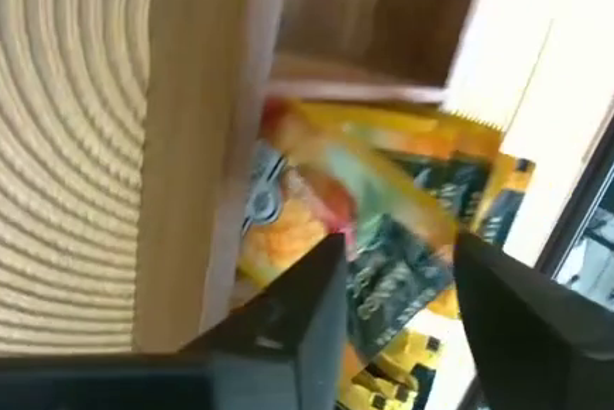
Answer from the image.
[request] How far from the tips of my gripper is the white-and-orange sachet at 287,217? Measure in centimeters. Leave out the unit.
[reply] 3.3
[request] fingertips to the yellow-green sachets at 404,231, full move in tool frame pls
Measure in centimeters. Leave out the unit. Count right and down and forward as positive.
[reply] -0.2, -0.6, +0.3
